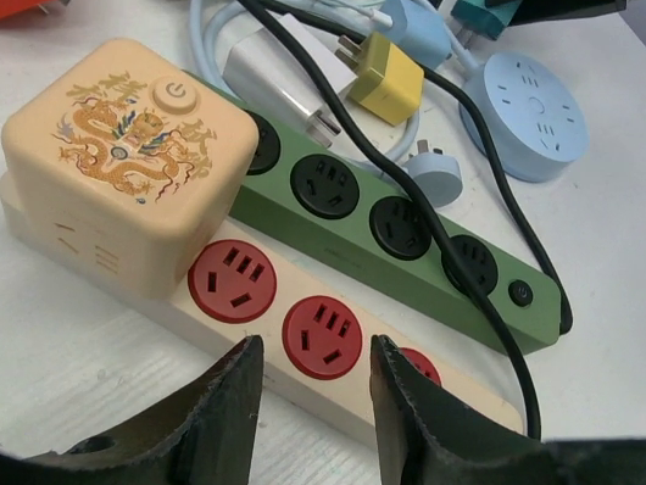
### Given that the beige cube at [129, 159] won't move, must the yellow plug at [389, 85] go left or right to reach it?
left

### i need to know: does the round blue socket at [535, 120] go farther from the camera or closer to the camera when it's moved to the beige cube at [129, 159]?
closer

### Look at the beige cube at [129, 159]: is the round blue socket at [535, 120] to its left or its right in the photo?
right

